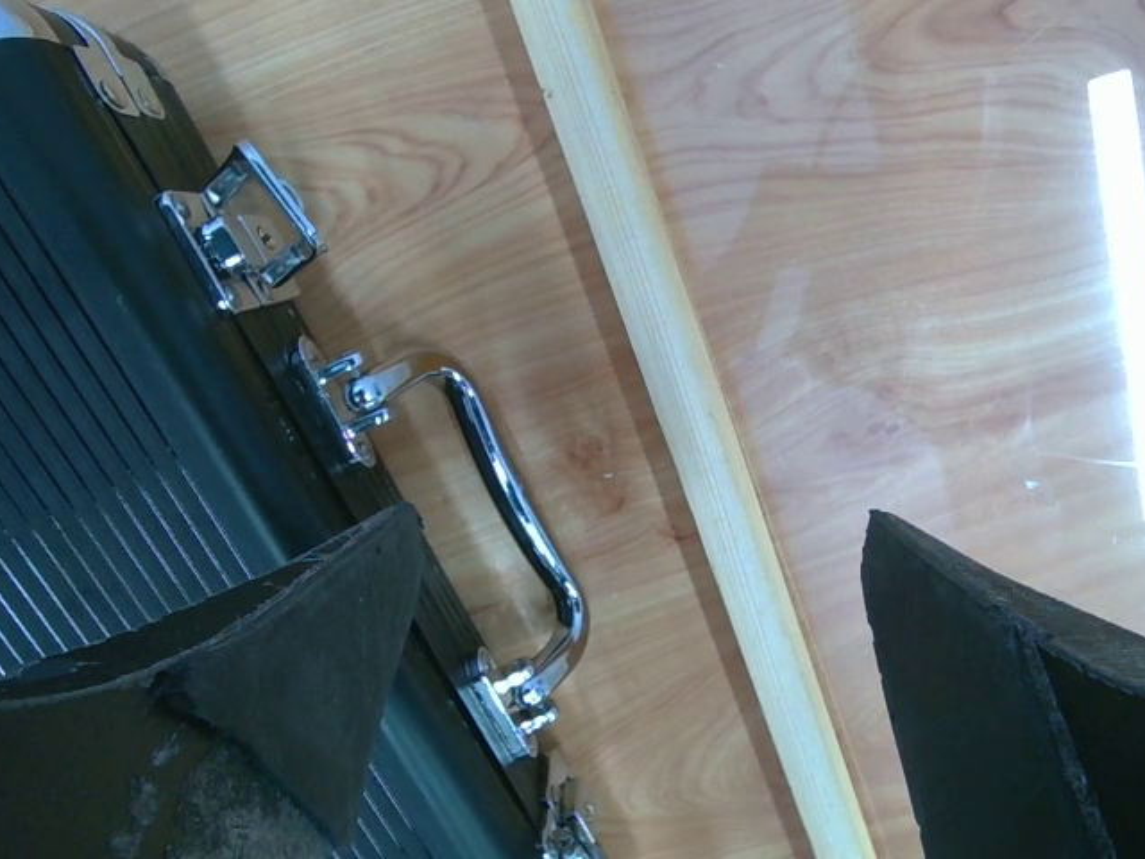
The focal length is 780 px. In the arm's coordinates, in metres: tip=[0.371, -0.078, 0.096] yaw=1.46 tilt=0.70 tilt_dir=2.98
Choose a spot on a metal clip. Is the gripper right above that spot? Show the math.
Metal clip: at (249, 233)
Where the gripper would land: (627, 440)
Gap right in the picture ≈ -0.086 m
Gap up in the picture ≈ 0.056 m
Picture right, in the arm's axes = (cos(yaw), sin(yaw)) = (cos(1.46), sin(1.46)) = (0.111, 0.994)
Picture up, in the arm's axes = (-sin(yaw), cos(yaw)) = (-0.994, 0.111)
Move = gap right × picture right + gap up × picture up = -0.086 × (0.111, 0.994) + 0.056 × (-0.994, 0.111) = (-0.065, -0.079) m
Goal = tip + move = (0.371, -0.078) + (-0.065, -0.079) = (0.306, -0.157) m
Length of the move = √((-0.065)² + (-0.079)²) = 0.102 m
Lined up (within 0.02 m)? 0.102 ≥ 0.02, so no
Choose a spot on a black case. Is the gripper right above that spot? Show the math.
Black case: at (108, 478)
Where the gripper would land: (627, 440)
Gap right in the picture ≈ -0.108 m
Gap up in the picture ≈ 0.005 m (measured parallel to the ground, though from here the point appears below the landing spot)
Picture right, in the arm's axes = (cos(yaw), sin(yaw)) = (cos(1.46), sin(1.46)) = (0.111, 0.994)
Picture up, in the arm's axes = (-sin(yaw), cos(yaw)) = (-0.994, 0.111)
Move = gap right × picture right + gap up × picture up = -0.108 × (0.111, 0.994) + 0.005 × (-0.994, 0.111) = (-0.017, -0.107) m
Goal = tip + move = (0.371, -0.078) + (-0.017, -0.107) = (0.354, -0.185) m
Length of the move = √((-0.017)² + (-0.107)²) = 0.108 m
Lined up (within 0.02 m)? 0.108 ≥ 0.02, so no
